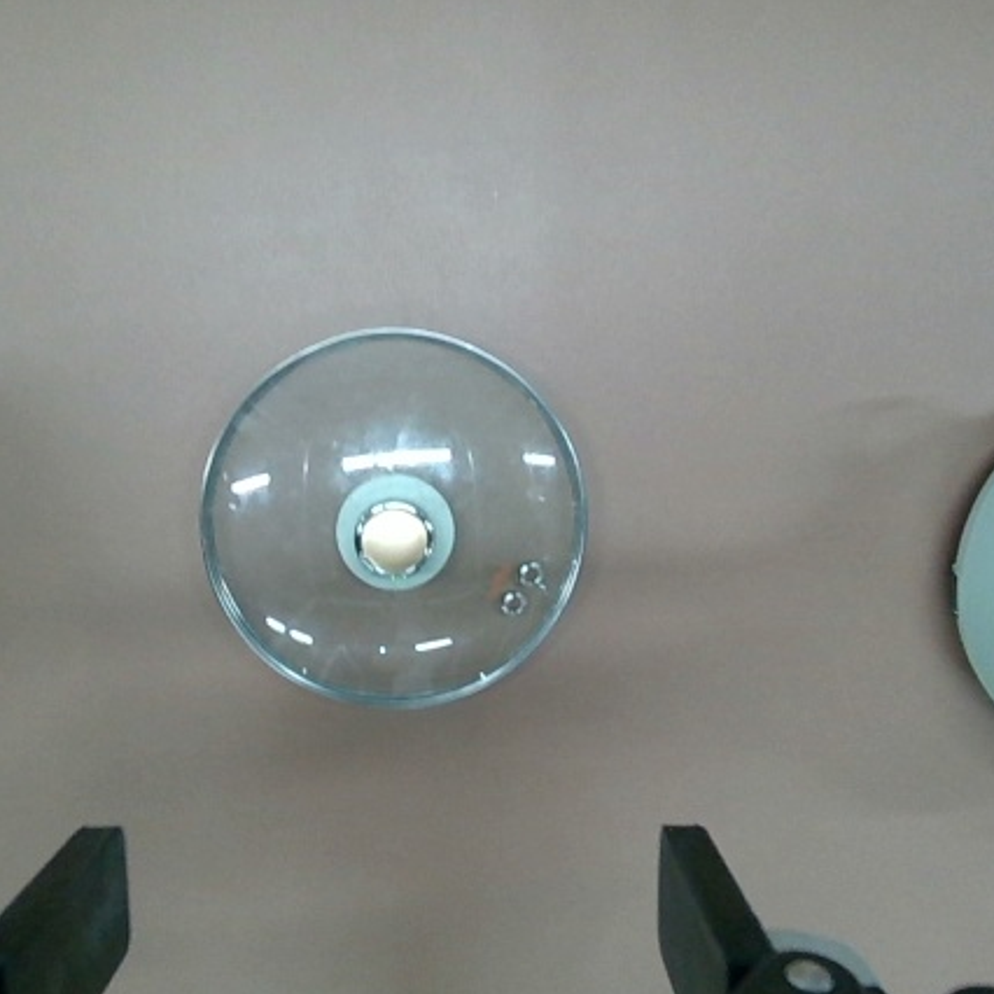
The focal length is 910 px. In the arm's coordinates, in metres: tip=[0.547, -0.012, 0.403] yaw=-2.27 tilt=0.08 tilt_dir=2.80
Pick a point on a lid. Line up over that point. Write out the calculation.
Lid: pixel (395, 516)
Going straight down, the gripper lands at: (416, 504)
Error right in the picture ≈ -0.012 m
Error up in the picture ≈ -0.006 m
Picture right, in the arm's axes = (cos(yaw), sin(yaw)) = (cos(-2.27), sin(-2.27)) = (-0.644, -0.765)
Picture up, in the arm's axes = (-sin(yaw), cos(yaw)) = (0.765, -0.644)
Move = error right * picture right + error up * picture up = -0.012 * (-0.644, -0.765) + (-0.006) * (0.765, -0.644) = (0.003, 0.013) m
Goal = tip + move = (0.547, -0.012) + (0.003, 0.013) = (0.550, 0.001) m
Distance to move = sqrt(0.003^2 + 0.013^2) = 0.013 m
Already lined up (within 0.02 m)? 0.013 < 0.02, so yes
